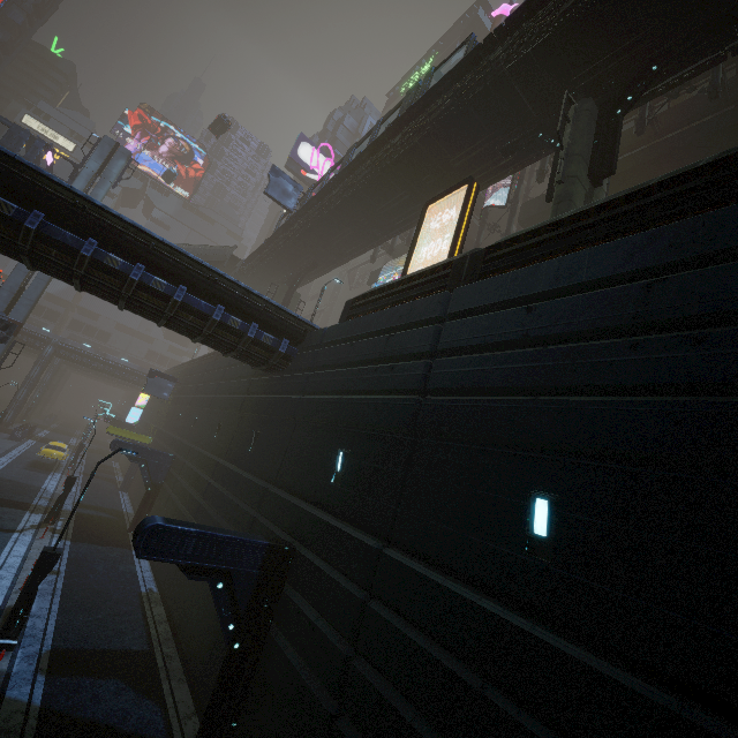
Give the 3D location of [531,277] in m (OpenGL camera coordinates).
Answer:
(3.15, 1.78, -7.18)

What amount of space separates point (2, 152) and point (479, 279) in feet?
42.4

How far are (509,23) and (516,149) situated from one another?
168 inches

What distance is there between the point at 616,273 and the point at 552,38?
12.6 m

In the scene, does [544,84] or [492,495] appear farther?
[544,84]

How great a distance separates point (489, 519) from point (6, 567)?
18.3 m

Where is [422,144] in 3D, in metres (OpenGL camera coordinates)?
(2.67, 11.19, -18.41)

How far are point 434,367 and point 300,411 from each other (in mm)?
5917

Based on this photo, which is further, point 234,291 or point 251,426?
point 251,426

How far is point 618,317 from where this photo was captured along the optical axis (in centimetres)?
554

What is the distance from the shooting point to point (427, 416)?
25.5ft

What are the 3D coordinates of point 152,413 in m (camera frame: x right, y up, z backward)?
(-24.88, -5.11, -42.47)

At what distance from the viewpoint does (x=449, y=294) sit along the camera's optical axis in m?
9.07

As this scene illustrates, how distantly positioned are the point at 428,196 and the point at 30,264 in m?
18.4

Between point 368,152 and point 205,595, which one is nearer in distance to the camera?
point 205,595

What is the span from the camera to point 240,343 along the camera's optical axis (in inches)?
547

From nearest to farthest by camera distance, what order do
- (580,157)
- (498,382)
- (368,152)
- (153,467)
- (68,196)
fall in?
(498,382) → (68,196) → (580,157) → (368,152) → (153,467)

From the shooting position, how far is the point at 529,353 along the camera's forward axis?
648 centimetres

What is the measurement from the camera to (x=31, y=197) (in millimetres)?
10258

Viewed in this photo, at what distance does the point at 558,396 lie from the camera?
598cm

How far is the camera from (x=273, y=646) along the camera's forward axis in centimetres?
849

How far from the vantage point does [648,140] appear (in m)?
20.7

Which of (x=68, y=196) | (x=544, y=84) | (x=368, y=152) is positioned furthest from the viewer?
(x=368, y=152)
